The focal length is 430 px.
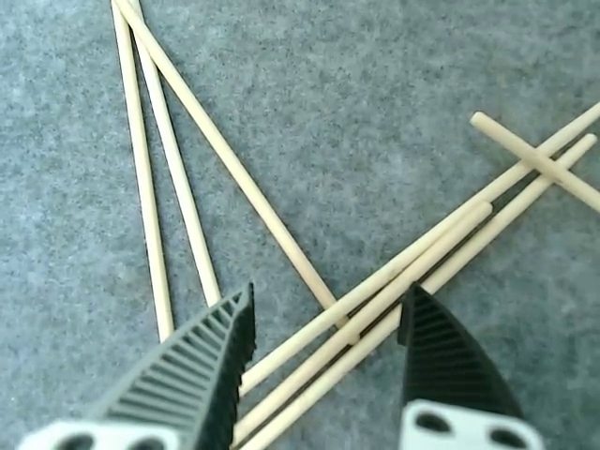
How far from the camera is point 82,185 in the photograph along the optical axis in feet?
0.479

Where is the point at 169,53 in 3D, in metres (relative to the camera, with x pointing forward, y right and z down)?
(0.144, -0.041, -0.057)

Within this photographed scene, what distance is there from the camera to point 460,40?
5.50 inches

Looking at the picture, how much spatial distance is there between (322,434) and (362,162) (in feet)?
0.289

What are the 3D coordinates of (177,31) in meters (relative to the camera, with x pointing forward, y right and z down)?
(0.145, -0.039, -0.065)

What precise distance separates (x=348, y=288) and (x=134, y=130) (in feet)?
0.292

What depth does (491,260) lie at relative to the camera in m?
0.134

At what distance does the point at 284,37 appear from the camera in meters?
0.142

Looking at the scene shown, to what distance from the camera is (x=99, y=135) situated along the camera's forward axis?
147 millimetres

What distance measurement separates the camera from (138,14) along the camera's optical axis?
147 millimetres

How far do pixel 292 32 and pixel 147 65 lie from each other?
5.0cm

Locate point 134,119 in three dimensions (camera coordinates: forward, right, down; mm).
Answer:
(145, -53, -35)

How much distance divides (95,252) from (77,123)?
0.148 feet

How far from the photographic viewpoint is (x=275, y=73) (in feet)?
0.468

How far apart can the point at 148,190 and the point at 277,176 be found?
0.141 ft

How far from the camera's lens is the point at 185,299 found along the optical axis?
141 millimetres

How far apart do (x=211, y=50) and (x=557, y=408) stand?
15.9cm

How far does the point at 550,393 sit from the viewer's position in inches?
5.16
